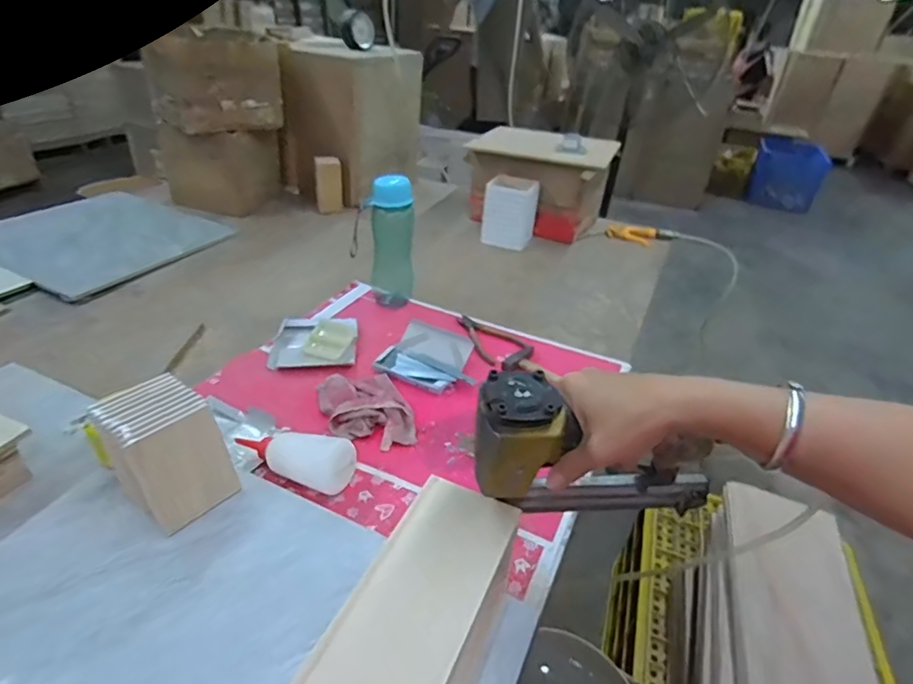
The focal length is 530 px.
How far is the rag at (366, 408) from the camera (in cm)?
75.4
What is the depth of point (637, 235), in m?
1.413
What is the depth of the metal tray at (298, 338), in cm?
88.2
